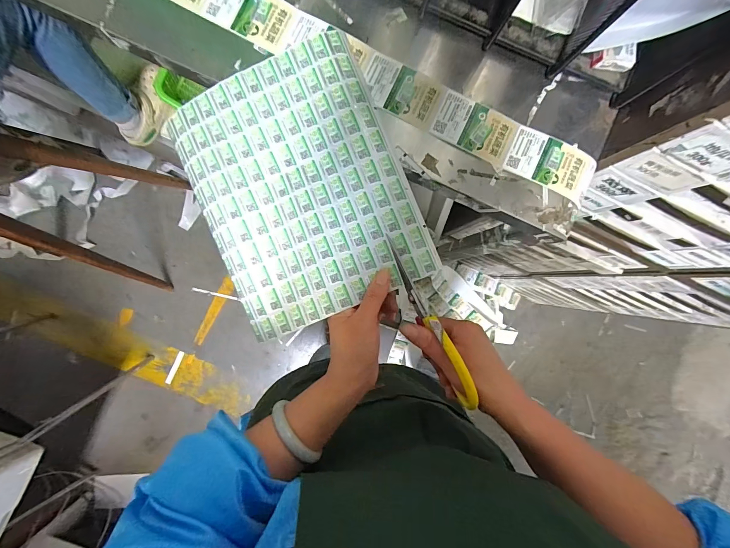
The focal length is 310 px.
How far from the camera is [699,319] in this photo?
0.703 m

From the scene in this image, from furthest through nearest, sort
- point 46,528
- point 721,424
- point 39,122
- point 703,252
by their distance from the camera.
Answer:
point 721,424 > point 39,122 > point 46,528 > point 703,252

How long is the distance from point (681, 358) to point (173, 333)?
2175 millimetres

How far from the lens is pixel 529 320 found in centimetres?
136.2

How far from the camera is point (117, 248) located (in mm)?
1266

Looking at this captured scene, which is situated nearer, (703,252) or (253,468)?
(253,468)

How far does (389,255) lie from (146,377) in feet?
4.242

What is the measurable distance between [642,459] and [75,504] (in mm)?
2248

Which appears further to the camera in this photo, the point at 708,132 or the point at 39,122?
the point at 39,122

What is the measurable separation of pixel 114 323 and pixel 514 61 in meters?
1.650

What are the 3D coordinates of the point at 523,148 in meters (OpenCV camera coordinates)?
(0.180, -0.143, 0.358)

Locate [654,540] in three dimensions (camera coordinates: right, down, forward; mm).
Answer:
(244, 224, 264)

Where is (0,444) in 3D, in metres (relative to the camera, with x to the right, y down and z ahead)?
(-0.843, 0.394, 0.728)

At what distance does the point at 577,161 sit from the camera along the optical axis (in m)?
0.356

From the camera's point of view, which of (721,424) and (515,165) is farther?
(721,424)

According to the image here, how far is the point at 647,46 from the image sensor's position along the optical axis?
0.360 meters

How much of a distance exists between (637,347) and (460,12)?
5.368 feet

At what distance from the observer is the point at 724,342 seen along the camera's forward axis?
4.558 feet

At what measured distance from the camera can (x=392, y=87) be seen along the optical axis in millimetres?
352

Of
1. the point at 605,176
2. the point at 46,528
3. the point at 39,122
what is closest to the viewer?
the point at 605,176

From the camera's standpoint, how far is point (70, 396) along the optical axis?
4.043ft

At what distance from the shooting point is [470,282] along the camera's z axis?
120.5 cm

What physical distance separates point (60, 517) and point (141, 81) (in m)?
1.399
